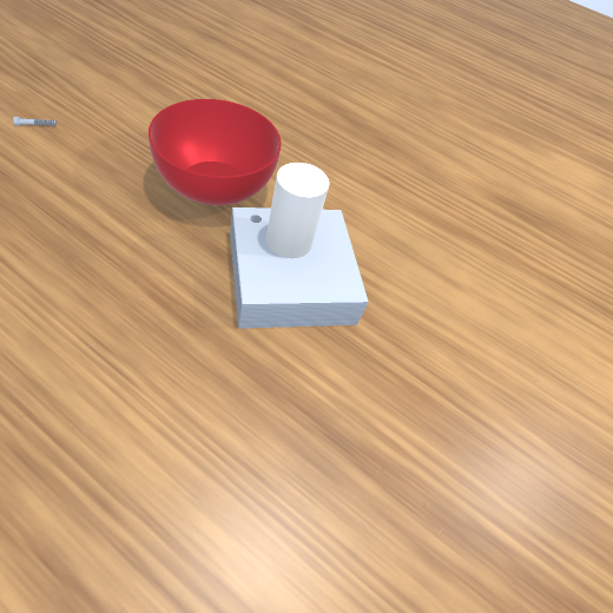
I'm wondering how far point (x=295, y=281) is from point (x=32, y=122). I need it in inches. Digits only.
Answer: 9.6
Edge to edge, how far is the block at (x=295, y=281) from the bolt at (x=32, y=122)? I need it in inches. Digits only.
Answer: 6.5
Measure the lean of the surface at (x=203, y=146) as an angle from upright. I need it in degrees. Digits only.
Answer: 43
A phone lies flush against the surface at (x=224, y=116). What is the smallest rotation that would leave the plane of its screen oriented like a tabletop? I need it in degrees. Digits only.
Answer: 83
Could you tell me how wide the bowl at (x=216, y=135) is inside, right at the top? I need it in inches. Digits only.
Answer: 3.3
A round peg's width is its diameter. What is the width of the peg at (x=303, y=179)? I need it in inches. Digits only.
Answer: 1.1
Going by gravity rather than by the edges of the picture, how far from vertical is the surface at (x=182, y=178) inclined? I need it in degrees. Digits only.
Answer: 5
